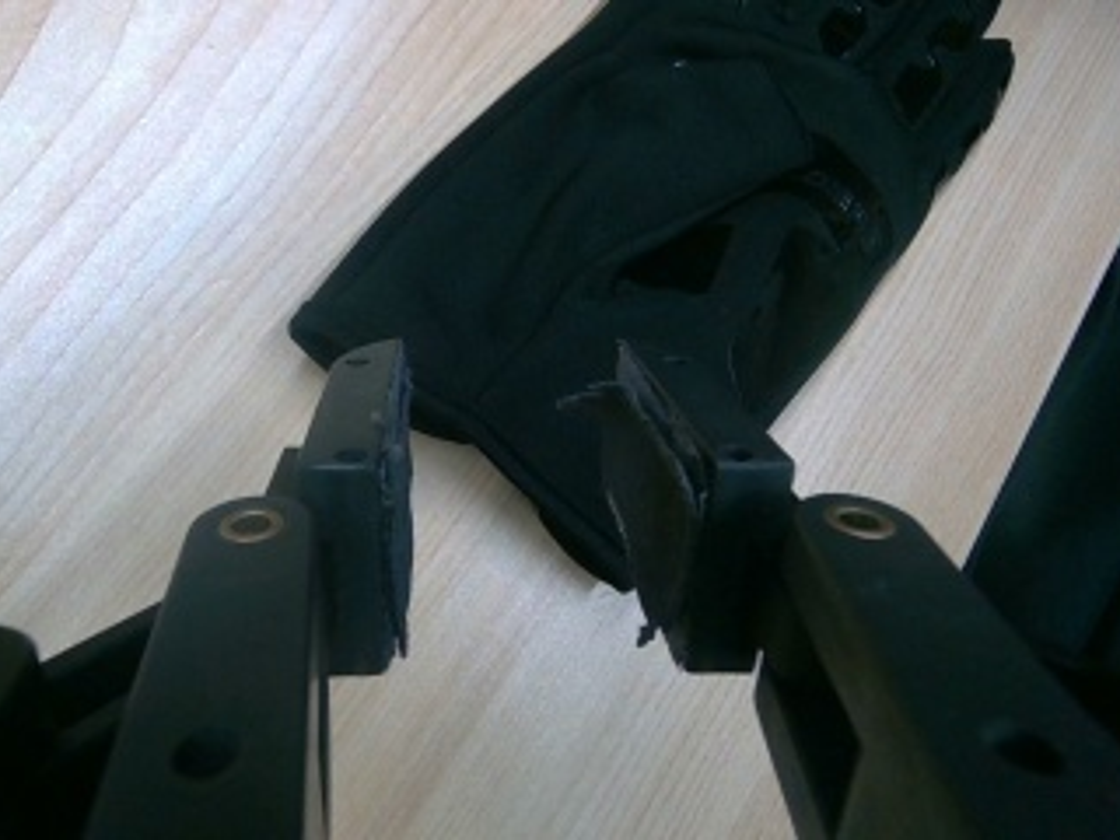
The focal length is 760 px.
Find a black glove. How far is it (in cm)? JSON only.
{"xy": [677, 201], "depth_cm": 17.4}
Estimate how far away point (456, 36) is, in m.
0.188
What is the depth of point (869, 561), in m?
0.069
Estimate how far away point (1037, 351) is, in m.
0.207
